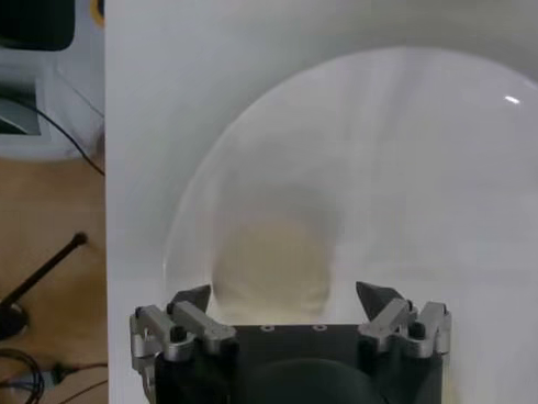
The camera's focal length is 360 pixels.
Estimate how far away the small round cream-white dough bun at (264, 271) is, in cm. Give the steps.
Actual size: about 8.0 cm
Edge pixels: (212, 271), (329, 271)
Size in pixels = 329 - 212 = 117 px
Depth = focal length * actual size / size in pixels = 360 * 8.0 / 117 = 24.6 cm
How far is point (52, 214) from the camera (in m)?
0.984
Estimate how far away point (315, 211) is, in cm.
24.4
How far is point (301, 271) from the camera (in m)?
0.248
